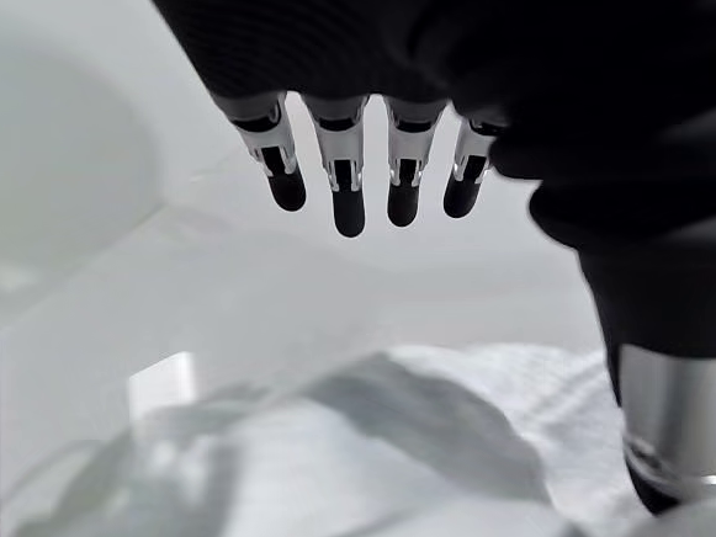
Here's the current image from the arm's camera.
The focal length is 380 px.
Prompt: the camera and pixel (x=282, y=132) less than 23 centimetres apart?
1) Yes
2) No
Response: 1)

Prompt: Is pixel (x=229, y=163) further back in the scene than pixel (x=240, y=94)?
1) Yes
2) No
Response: 1)

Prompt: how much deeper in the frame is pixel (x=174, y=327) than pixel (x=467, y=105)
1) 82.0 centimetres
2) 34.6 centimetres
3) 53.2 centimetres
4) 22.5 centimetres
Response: 2)

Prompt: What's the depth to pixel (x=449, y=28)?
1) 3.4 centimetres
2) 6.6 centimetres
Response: 2)

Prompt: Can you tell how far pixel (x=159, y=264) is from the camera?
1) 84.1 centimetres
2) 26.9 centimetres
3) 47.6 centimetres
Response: 3)

